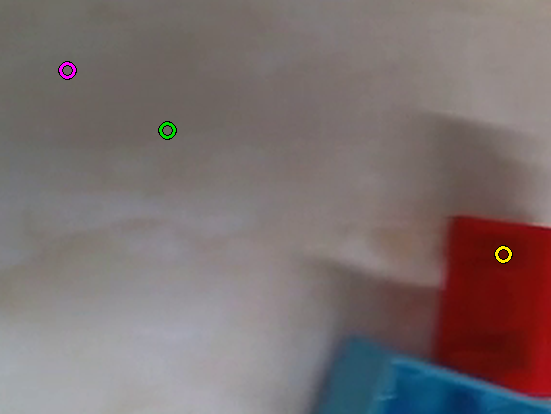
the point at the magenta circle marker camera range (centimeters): 13.6
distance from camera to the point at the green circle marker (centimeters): 14.3
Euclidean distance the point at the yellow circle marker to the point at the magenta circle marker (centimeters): 9.0
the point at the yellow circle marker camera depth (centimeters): 15.1
